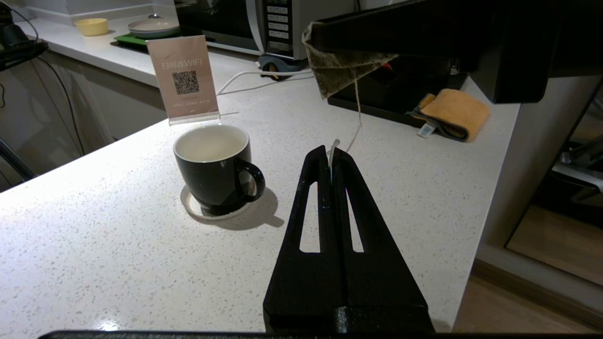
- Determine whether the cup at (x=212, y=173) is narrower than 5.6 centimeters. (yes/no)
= No
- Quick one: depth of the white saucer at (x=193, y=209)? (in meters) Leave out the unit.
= 0.416
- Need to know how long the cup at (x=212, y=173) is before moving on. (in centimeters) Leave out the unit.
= 12.0
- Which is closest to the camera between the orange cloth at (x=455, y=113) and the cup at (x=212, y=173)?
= cup
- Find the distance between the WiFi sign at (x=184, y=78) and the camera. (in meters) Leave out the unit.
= 0.573
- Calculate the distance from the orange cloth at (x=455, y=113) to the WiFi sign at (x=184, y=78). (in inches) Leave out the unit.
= 20.3
